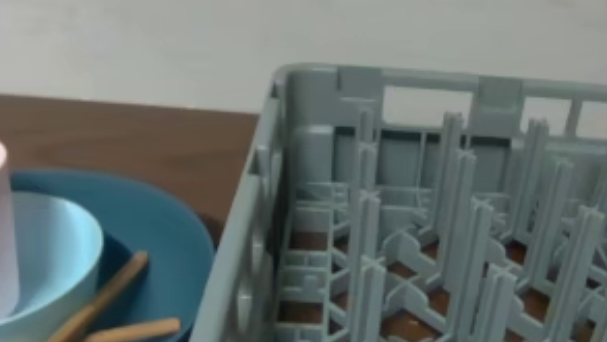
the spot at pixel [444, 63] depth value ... 59.3 cm
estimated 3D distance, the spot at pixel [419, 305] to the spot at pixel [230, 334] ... 14.9 cm
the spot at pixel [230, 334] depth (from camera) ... 23.7 cm
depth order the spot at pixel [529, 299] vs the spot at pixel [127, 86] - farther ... the spot at pixel [127, 86]
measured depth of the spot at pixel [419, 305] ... 35.7 cm
